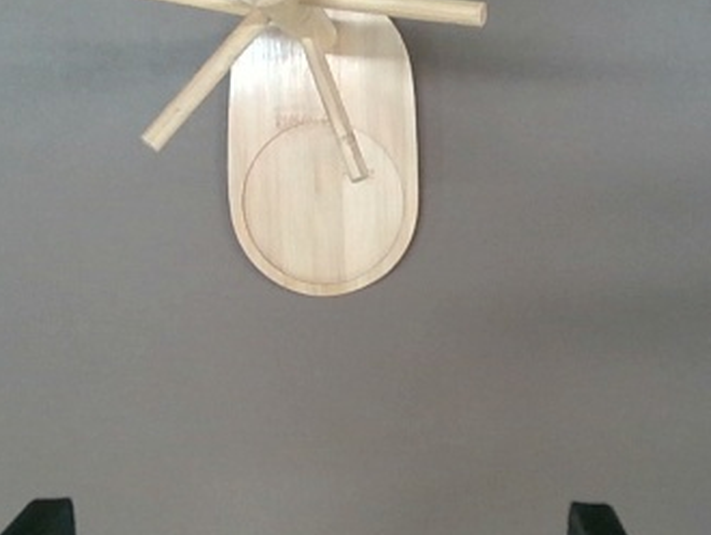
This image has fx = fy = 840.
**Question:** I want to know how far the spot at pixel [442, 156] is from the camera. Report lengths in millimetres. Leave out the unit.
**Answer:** 609

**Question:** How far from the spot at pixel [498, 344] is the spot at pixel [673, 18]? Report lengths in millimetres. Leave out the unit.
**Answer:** 269

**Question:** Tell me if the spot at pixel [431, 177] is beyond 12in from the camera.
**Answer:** Yes.

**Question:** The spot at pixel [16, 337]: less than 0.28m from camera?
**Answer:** No.

